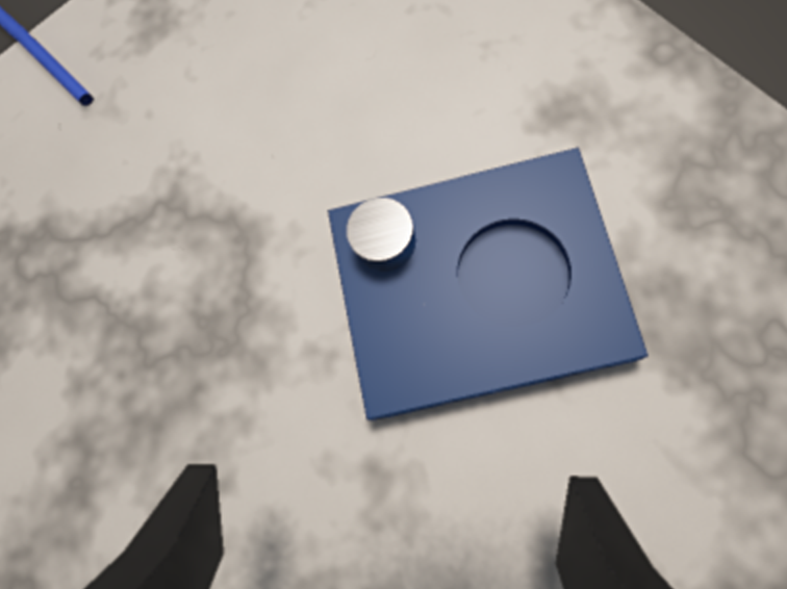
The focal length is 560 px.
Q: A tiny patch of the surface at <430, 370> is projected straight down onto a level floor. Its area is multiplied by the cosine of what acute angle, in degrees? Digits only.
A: 0
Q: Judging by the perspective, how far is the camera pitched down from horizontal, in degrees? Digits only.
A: 74
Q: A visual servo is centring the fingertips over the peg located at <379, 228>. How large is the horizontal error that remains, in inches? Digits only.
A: 3
